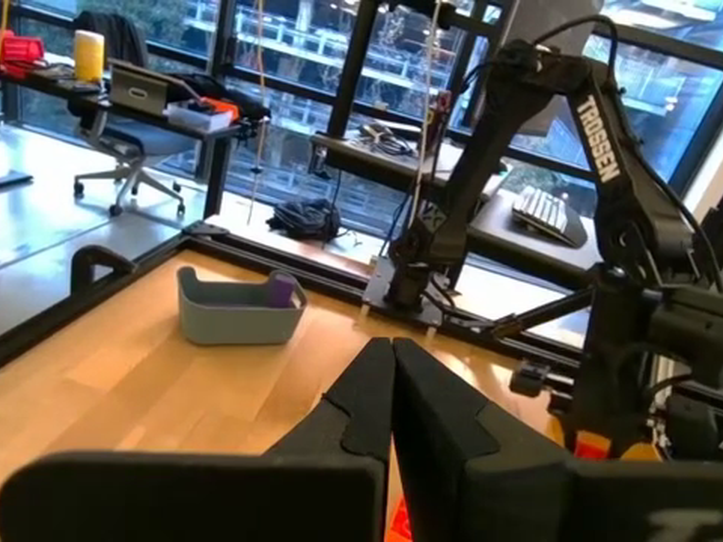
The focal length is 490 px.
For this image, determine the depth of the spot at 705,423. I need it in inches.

approximately 18.8 inches

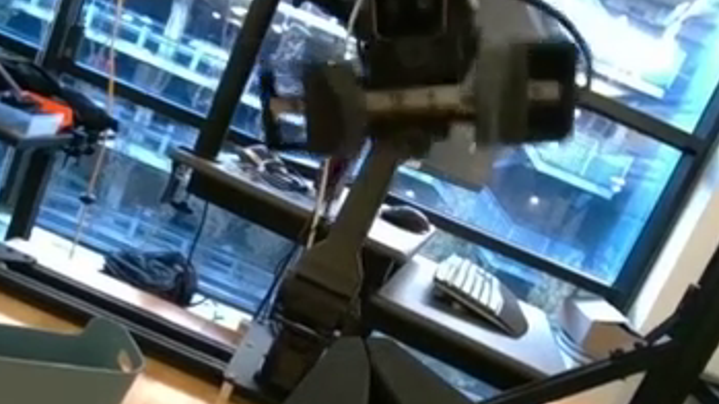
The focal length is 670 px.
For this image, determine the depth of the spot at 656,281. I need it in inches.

approximately 135.3 inches

